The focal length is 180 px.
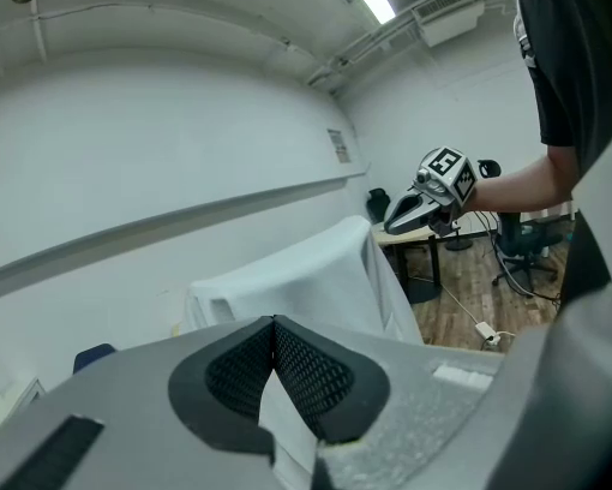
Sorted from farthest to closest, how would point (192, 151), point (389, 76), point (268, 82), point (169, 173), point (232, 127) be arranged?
point (389, 76), point (268, 82), point (232, 127), point (192, 151), point (169, 173)

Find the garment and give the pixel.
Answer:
(299, 276)

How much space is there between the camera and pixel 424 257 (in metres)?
2.50

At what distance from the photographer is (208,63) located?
3.593 ft

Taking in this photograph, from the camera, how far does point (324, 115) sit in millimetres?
2362

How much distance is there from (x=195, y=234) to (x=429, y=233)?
1808 mm

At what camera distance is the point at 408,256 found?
271.4 cm

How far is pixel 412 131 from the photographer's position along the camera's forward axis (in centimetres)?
240.2

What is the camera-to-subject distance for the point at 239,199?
4.750ft

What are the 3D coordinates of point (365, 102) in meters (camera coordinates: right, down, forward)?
(1.115, -2.402, 2.591)

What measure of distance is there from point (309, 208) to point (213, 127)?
130.3cm

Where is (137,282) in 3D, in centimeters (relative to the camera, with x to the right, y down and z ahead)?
(-106.4, 27.7, 87.2)

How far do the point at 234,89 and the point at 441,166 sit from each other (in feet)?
6.33

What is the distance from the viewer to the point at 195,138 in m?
1.05

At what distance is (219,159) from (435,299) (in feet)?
7.71

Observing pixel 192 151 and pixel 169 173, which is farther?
pixel 192 151

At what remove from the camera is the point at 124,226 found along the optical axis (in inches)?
29.25
